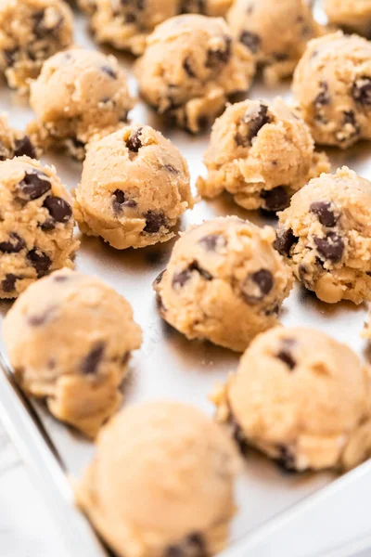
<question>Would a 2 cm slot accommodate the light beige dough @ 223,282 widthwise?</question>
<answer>no</answer>
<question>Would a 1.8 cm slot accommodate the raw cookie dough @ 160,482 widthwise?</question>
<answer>no</answer>
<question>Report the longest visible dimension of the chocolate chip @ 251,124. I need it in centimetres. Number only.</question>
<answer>1.6</answer>
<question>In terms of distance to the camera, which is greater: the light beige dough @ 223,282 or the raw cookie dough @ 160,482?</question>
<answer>light beige dough</answer>
